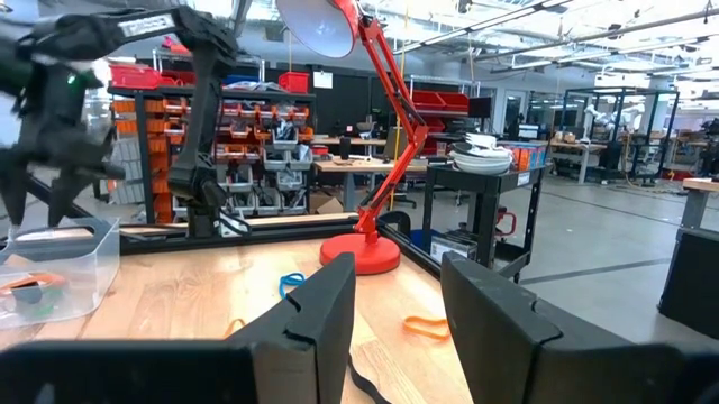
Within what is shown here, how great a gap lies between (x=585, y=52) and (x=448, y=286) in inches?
270.79

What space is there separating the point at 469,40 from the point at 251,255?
5.761 metres

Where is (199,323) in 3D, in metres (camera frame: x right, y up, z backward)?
(-0.200, -0.149, -0.448)

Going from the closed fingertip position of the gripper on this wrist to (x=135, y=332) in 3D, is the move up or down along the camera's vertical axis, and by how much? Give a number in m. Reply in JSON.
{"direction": "down", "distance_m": 0.133}

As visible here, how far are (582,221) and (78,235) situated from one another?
460.7 centimetres

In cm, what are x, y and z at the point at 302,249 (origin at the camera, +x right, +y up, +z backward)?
(-11.3, -8.9, -70.8)

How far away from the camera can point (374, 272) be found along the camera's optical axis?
0.609m

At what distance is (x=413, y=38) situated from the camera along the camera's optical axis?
17.581ft

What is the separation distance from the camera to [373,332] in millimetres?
446

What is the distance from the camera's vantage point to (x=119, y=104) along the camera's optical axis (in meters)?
2.343

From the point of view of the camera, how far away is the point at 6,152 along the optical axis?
0.413 m

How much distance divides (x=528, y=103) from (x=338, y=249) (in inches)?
236.62

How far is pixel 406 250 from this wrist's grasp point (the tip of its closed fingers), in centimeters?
58.8

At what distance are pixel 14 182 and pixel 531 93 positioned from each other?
640.1cm

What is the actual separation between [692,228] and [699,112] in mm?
4808

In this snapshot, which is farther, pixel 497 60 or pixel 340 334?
pixel 497 60

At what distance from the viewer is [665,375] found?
0.036 metres

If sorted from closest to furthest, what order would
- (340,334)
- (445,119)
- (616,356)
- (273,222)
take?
(616,356) → (340,334) → (273,222) → (445,119)

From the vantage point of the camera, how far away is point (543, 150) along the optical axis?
7.469ft

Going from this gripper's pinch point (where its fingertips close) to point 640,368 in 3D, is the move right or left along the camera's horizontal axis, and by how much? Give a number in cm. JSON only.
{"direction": "right", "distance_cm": 2.0}

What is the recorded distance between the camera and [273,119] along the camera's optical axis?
220.8cm

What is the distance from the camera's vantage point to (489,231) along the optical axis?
6.322 feet

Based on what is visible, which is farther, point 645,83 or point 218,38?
point 645,83

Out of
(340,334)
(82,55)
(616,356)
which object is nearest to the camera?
(616,356)

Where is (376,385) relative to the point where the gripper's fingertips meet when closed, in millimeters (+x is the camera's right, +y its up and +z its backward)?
(5, -161, -249)

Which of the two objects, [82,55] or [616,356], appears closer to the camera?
[616,356]

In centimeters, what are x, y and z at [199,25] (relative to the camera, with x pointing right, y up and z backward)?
(-28.2, 31.2, -63.0)
